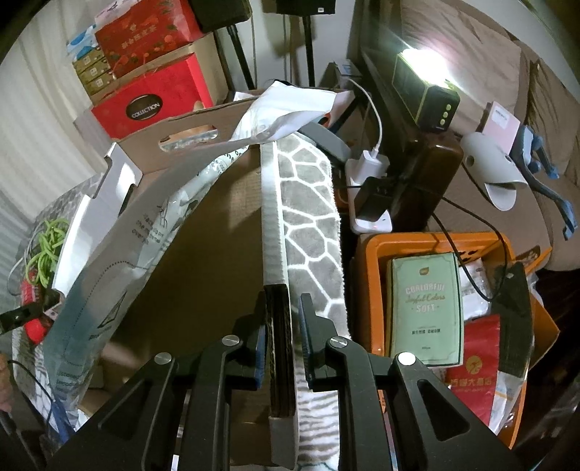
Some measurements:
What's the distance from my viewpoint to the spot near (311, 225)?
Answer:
177 mm
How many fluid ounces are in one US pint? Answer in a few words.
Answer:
16 fluid ounces
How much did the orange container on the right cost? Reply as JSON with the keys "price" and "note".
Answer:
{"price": null, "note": "The photo doesn't show what the container cost."}
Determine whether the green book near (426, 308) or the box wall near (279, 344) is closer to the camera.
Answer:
The box wall
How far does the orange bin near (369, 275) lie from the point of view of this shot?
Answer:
217 mm
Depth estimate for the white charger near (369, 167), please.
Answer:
353 mm
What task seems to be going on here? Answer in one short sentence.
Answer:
The gripper seems to be reaching into or handling an open cardboard box.
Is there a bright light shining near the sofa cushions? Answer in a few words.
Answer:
Yes, there is.
